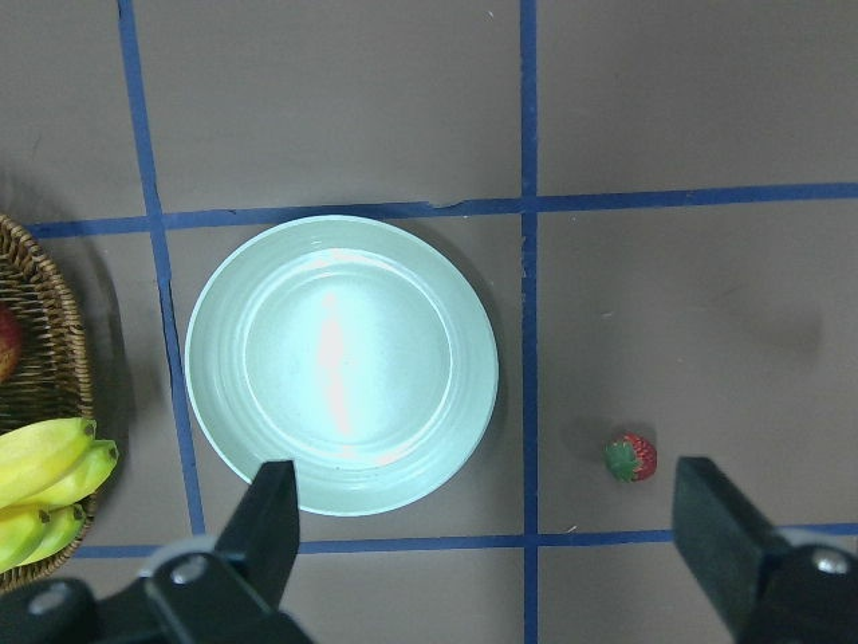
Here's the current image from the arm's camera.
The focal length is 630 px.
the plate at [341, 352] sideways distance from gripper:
Left 8.2 cm
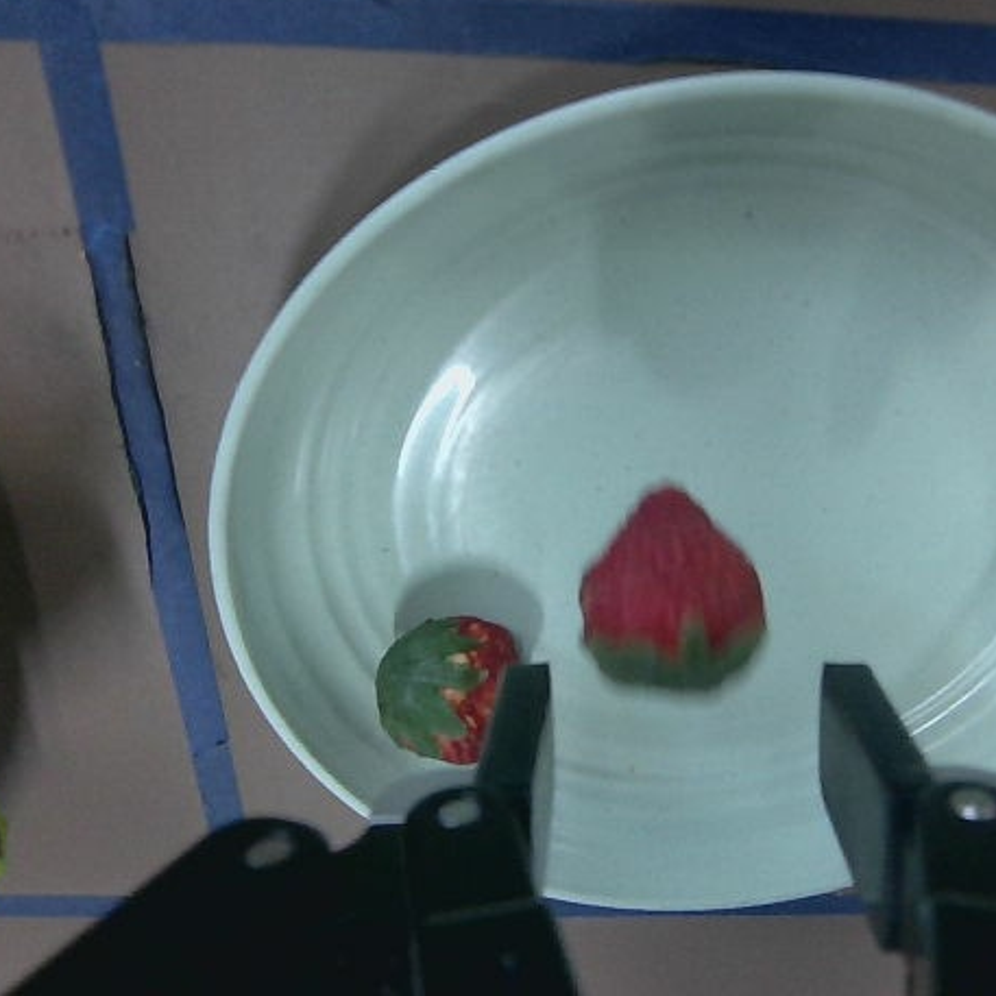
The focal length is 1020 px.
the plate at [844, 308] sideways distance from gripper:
Right 3.0 cm
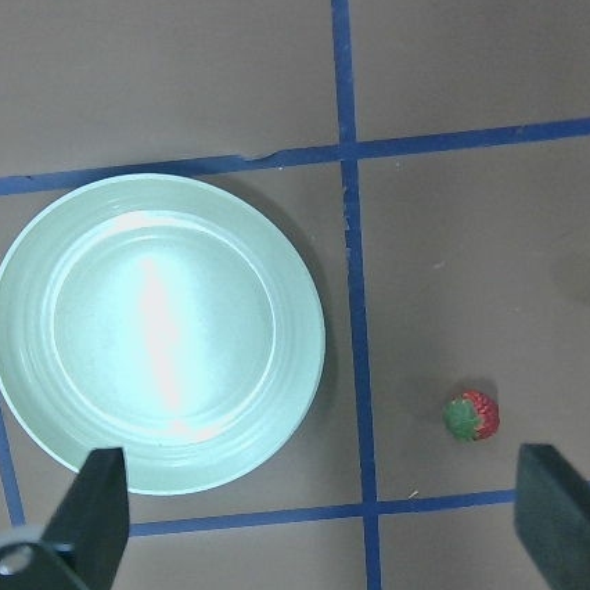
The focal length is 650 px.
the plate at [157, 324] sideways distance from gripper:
Left 8.9 cm
